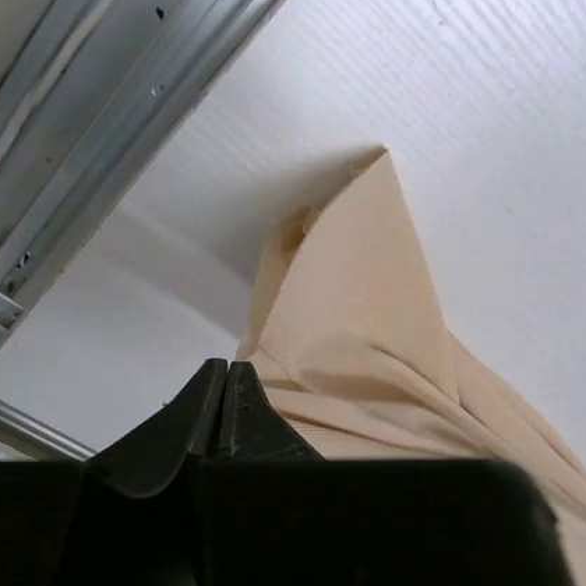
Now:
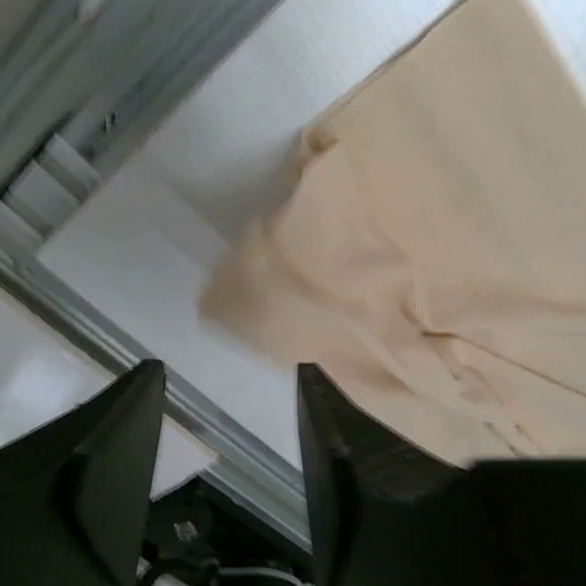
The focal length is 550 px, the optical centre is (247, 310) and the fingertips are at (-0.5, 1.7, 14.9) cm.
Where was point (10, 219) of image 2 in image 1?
out of view
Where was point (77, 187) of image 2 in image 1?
[2, 318]
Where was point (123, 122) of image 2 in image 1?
[36, 258]
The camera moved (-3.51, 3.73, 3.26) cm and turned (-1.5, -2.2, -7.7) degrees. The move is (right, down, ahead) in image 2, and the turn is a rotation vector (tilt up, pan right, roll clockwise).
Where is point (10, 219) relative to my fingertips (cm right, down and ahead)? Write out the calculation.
Match in image 1: out of view, so can't triangulate
Depth by eye ≈ 26.7 cm
Right of the camera = (x - centre x) * depth / focal length = (10 - 247) * 26.7 / 550 = -11.5 cm
Down from the camera = (y - centre y) * depth / focal length = (219 - 310) * 26.7 / 550 = -4.4 cm
From the fingertips = (right, down, depth) - fingertips = (-11.5, -4.4, 26.7) - (-0.5, 1.7, 14.9) = (-11.0, -6.1, 11.8) cm
Between the fingers? no
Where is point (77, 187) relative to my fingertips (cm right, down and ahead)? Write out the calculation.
Match in image 1: (2, 318)
Lens distortion: small
With the camera's turn undone = (2, 318) rotated by (1.5, 2.2, 7.7) degrees = (29, 273)
Disparity in y = 273 - 187 = 86 px
Pixels from centre = 273 - 310 = -37 px
Depth = (focal length * move down - pixels from centre * move ahead) / disparity = (550 * 3.73 - (-37) * 3.26) / 86 = (2051.5 - (-120.62)) / 86 = 2172.12 / 86 = 25.3 cm
Right of the camera = (x - centre x) * depth / focal length = (77 - 247) * 25.3 / 550 = -7.8 cm
Down from the camera = (y - centre y) * depth / focal length = (187 - 310) * 25.3 / 550 = -5.7 cm
From the fingertips = (right, down, depth) - fingertips = (-7.8, -5.7, 25.3) - (-0.5, 1.7, 14.9) = (-7.3, -7.4, 10.4) cm
Between the fingers? no
